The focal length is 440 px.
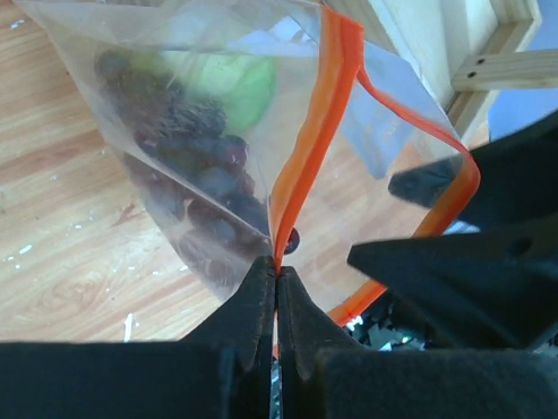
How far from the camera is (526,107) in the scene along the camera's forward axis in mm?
630

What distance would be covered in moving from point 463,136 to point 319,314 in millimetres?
476

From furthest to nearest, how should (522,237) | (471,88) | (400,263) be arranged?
(471,88)
(400,263)
(522,237)

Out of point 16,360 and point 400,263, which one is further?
point 400,263

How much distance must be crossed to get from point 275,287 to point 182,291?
0.942ft

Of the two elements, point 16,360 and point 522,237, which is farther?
point 522,237

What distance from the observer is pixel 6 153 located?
294 mm

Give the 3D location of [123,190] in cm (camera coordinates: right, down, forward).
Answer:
(-12.1, -1.4, 34.4)

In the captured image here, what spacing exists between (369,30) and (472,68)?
0.651 ft

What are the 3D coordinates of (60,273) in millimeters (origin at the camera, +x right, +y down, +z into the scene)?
(-163, 48, 326)

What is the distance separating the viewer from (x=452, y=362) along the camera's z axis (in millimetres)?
33

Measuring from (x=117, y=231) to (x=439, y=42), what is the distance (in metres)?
0.43

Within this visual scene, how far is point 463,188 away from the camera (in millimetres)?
185

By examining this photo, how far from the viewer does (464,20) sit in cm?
54.6

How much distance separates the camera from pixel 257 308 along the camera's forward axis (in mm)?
98

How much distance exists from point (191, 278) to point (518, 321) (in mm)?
281

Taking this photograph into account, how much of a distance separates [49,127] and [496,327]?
0.979 feet

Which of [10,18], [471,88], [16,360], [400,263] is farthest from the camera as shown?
[471,88]

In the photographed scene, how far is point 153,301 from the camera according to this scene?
37.3 cm

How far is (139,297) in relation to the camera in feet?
1.20

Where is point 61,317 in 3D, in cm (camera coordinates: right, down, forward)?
(-16.5, 8.2, 33.1)

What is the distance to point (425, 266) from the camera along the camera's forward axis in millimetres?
180

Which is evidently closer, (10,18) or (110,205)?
(10,18)
